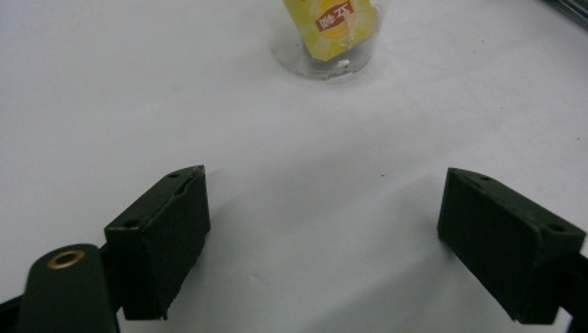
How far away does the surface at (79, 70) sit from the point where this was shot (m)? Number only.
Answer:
0.139
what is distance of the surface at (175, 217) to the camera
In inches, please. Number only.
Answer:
2.8
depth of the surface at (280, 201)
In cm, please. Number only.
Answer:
10.8
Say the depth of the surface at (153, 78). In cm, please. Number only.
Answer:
13.7
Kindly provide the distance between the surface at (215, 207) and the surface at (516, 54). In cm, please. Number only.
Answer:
15.5
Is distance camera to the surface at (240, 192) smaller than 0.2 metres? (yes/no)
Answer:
yes
